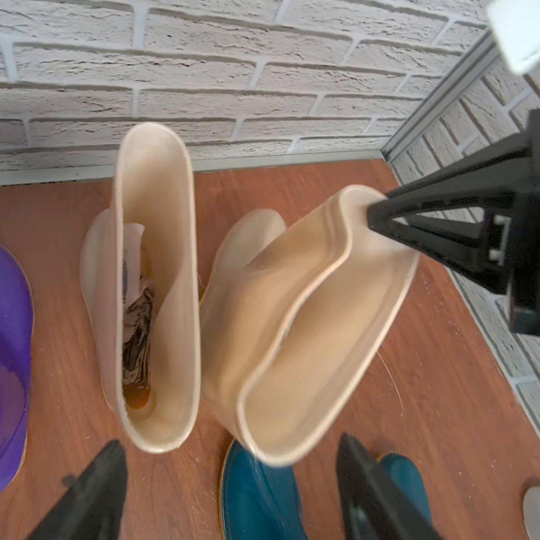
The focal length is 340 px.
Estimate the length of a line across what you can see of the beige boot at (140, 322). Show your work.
True span ≈ 16.3 cm
Edge pixels: (134, 127), (144, 450)
Span in the image = sqrt((144 - 134)^2 + (450 - 127)^2) = 323 px
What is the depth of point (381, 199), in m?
0.23
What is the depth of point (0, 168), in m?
0.46
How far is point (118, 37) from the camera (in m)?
0.38
